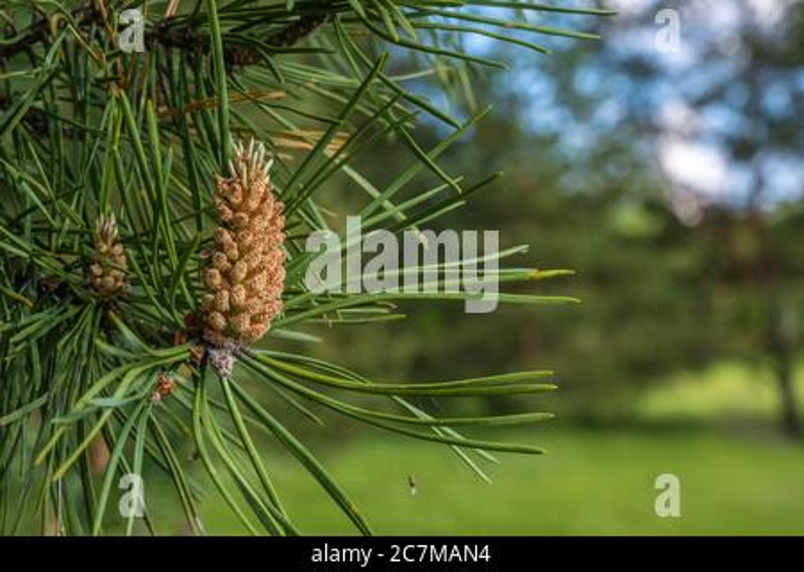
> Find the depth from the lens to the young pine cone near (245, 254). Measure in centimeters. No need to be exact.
29 cm
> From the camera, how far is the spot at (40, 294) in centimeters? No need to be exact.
33 cm
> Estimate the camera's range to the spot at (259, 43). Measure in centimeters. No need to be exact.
34 cm
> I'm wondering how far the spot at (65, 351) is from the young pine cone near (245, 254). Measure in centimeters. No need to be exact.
5 cm
